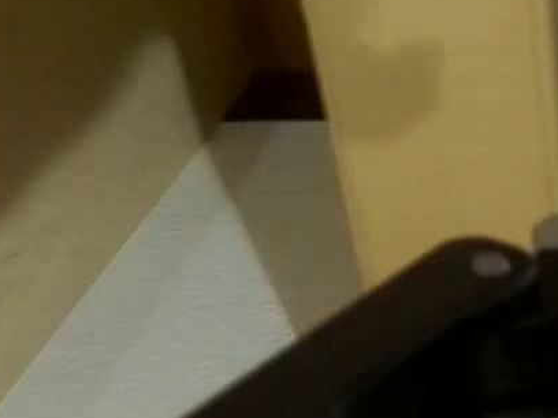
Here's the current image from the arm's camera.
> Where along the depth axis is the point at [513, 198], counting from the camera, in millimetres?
It's roughly 444 mm from the lens.
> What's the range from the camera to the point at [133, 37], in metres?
About 1.089 m.
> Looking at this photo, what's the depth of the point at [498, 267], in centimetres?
The point at [498, 267] sits about 11.8 cm away.
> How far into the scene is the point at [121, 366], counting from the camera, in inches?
Around 38.5 in.
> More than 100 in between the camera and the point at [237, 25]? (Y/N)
N
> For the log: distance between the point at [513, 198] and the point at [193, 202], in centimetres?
I'd say 72.3 cm.
